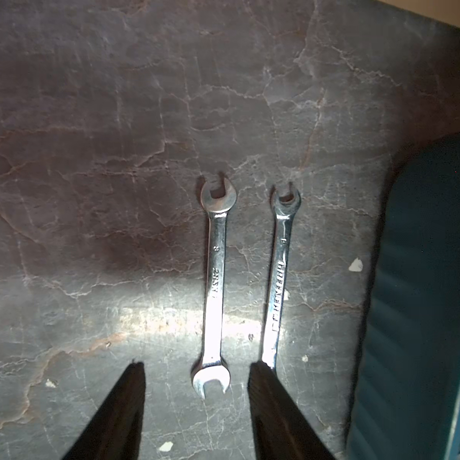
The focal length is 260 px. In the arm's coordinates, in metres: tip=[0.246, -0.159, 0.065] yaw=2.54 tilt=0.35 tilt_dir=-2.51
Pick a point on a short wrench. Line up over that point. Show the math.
Short wrench: pixel (216, 286)
Where the gripper would land: (186, 305)
Offset right in the picture ≈ 0.016 m
Offset up in the picture ≈ 0.011 m
Picture right, in the arm's axes = (cos(yaw), sin(yaw)) = (cos(2.54), sin(2.54)) = (-0.824, 0.566)
Picture up, in the arm's axes = (-sin(yaw), cos(yaw)) = (-0.566, -0.824)
Move = offset right × picture right + offset up × picture up = 0.016 × (-0.824, 0.566) + 0.011 × (-0.566, -0.824) = (-0.019, 0.000) m
Goal = tip + move = (0.246, -0.159) + (-0.019, 0.000) = (0.227, -0.159) m
Distance to move = √((-0.019)² + 0.000²) = 0.019 m
Lined up already (within 0.02 m)? 0.019 < 0.02, so yes
